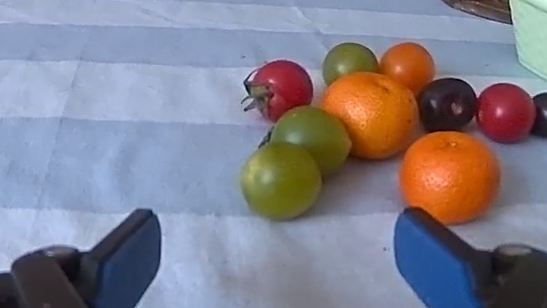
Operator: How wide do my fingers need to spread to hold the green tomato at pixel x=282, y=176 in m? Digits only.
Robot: 0.027
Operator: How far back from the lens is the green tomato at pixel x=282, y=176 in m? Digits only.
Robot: 0.204
